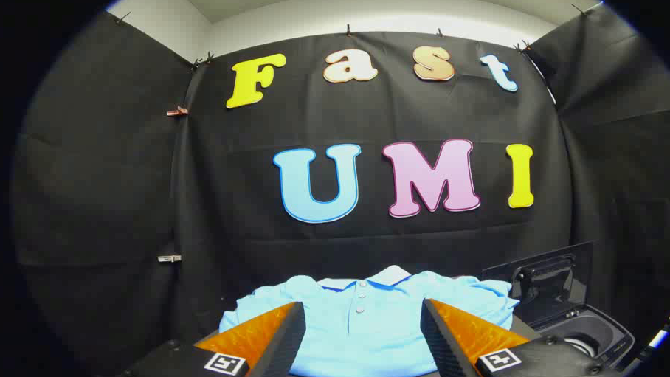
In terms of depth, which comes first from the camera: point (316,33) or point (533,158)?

point (533,158)

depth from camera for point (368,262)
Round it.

84 cm

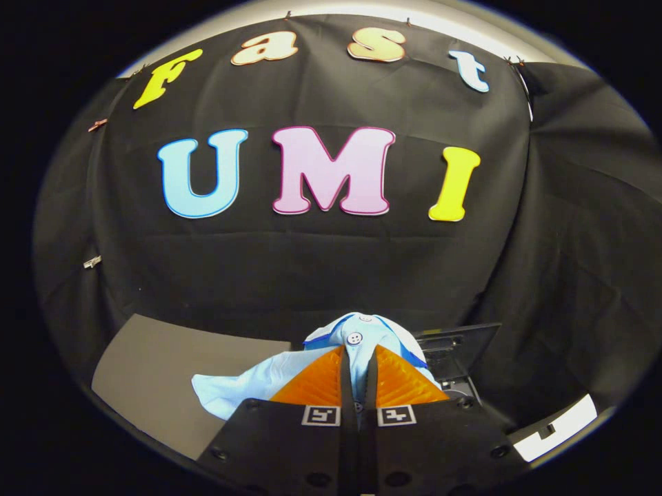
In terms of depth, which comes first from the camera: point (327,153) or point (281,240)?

point (327,153)

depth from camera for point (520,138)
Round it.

54 cm

